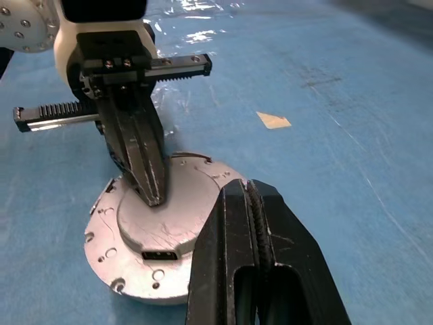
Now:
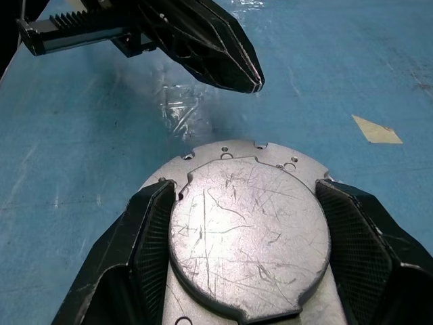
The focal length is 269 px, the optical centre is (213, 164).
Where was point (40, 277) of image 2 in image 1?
[36, 254]
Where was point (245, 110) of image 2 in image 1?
[177, 122]
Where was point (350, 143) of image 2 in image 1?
[254, 131]
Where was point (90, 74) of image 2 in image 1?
hidden
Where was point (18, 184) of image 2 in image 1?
[10, 200]
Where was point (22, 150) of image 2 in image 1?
[8, 177]
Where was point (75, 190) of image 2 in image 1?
[54, 196]
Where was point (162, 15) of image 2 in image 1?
moved
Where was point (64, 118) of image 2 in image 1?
[38, 149]
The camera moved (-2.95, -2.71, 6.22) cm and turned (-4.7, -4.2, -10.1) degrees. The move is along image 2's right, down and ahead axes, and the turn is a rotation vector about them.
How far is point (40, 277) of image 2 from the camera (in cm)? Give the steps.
In image 1: (36, 254)
Lens distortion: small
Without the rotation = (36, 254) rotated by (4.7, 4.2, 10.1) degrees = (56, 198)
Shift in y = 198 - 277 = -79 px
Pixels from centre = 198 - 164 = 34 px
Depth = (focal length · move down - pixels from centre · move ahead) / shift = (269 · (-2.71) - 34 · 6.22) / (-79) = (-728.99 - 211.48) / (-79) = -940.47 / (-79) = 11.9 cm
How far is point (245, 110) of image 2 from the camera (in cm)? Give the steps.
In image 1: (177, 122)
Lens distortion: small
Without the rotation = (177, 122) rotated by (4.7, 4.2, 10.1) degrees = (206, 95)
Shift in x = 206 - 245 = -39 px
Pixels from centre = 206 - 213 = -7 px
Depth = (focal length · move right - pixels from centre · move ahead) / shift = (269 · (-2.95) - (-7) · 6.22) / (-39) = (-793.55 - (-43.54)) / (-39) = -750.01 / (-39) = 19.2 cm
